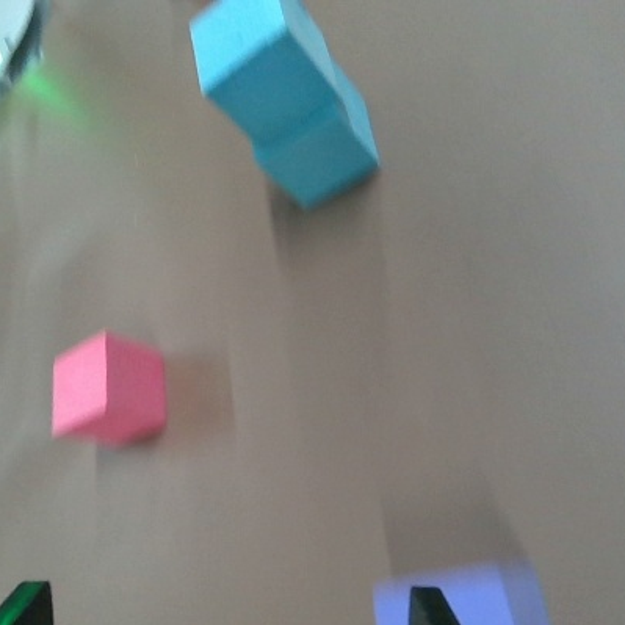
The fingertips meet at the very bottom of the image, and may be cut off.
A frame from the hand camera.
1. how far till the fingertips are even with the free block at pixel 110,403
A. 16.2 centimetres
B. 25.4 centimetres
B. 25.4 centimetres
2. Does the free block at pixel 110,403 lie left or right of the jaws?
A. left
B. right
A. left
